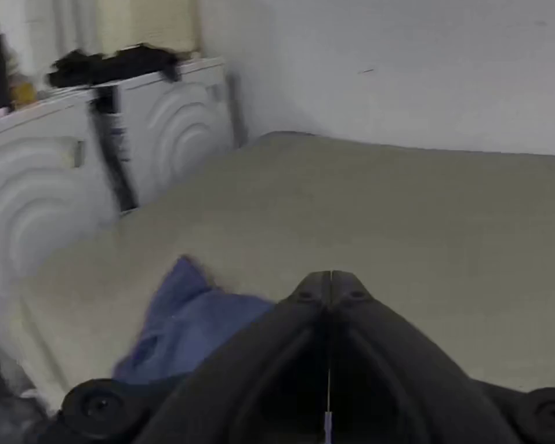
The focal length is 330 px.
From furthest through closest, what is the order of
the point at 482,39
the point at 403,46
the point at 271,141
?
the point at 271,141 → the point at 403,46 → the point at 482,39

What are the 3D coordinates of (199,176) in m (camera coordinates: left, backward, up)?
(0.254, -1.045, 0.138)

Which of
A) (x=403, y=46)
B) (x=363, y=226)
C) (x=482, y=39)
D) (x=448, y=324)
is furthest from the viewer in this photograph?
(x=403, y=46)

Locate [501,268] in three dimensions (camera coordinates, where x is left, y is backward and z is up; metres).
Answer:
(-0.396, -0.508, -0.106)

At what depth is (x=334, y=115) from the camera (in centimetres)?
132.6

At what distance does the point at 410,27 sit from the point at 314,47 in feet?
1.369

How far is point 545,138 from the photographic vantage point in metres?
0.893

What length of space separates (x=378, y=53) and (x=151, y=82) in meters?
0.827

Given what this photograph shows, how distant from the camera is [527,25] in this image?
2.389 feet

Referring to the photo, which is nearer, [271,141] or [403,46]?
[403,46]

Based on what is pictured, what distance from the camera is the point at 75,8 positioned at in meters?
1.286

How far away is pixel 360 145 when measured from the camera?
1.126 metres

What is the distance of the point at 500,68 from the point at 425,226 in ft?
2.370

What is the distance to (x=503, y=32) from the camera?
79.0 centimetres

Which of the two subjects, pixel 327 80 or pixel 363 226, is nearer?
pixel 363 226

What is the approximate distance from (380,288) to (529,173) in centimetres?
63.5

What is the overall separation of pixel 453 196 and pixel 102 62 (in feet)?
3.911

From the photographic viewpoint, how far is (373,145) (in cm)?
110.0

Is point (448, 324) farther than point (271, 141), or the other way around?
point (271, 141)

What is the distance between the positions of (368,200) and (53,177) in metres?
0.823

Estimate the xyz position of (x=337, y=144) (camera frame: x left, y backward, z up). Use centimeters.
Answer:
(-21.7, -115.0, 28.0)

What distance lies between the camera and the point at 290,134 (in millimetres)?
1302

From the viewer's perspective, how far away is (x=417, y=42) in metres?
0.976
